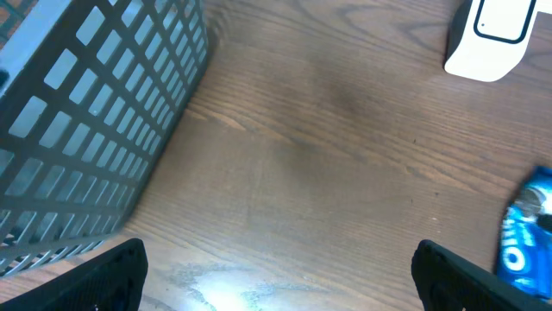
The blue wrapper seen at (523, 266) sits 43 centimeters from the gripper's fingertips.
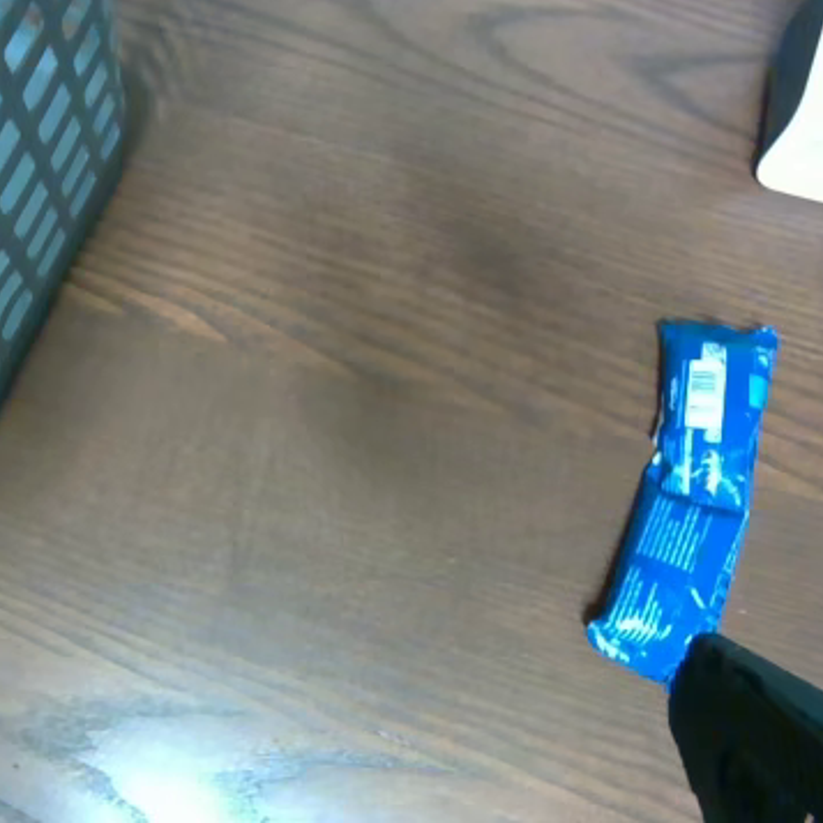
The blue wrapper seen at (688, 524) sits 34 centimeters from the gripper's fingertips.
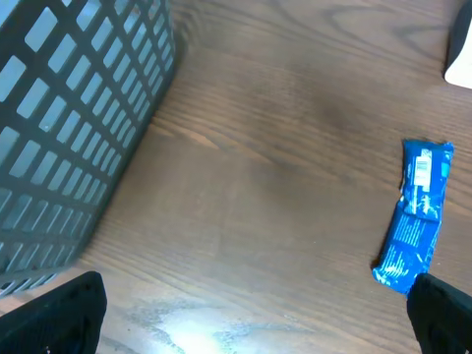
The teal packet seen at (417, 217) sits 34 centimeters from the gripper's fingertips.
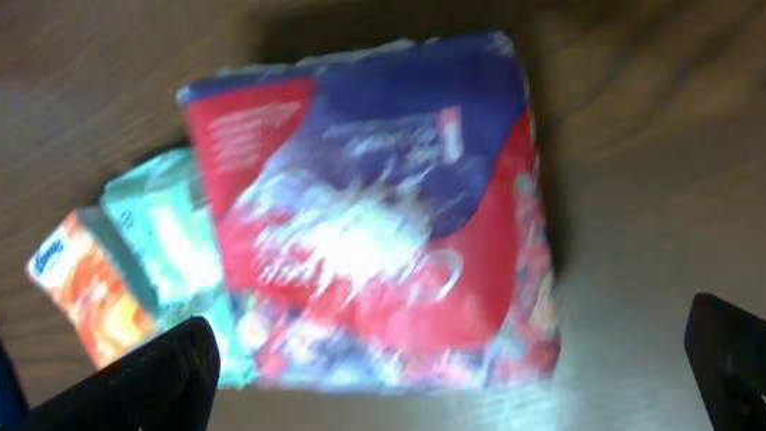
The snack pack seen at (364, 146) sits 8 centimeters from the gripper's fingertips.
